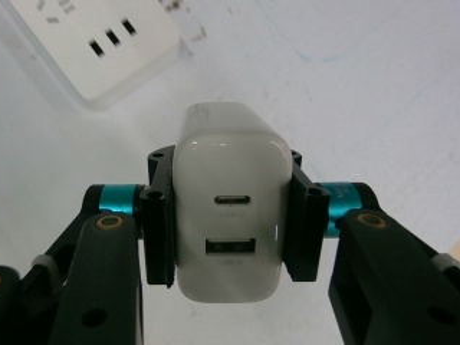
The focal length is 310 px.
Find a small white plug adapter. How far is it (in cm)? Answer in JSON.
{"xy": [232, 164], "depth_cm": 8.5}
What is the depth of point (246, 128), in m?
0.09
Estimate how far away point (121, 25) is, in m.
0.22
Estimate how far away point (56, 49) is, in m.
0.21
